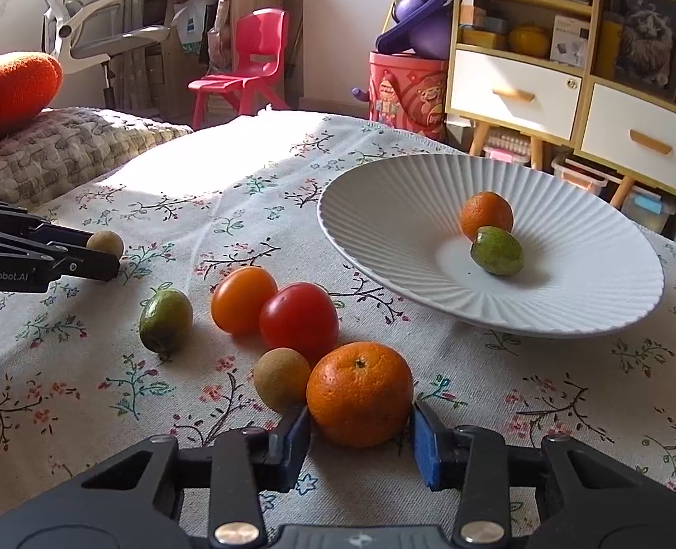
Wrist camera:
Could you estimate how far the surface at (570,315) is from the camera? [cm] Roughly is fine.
Around 18 centimeters.
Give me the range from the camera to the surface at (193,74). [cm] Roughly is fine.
Around 188 centimeters.
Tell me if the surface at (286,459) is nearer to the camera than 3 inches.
No.
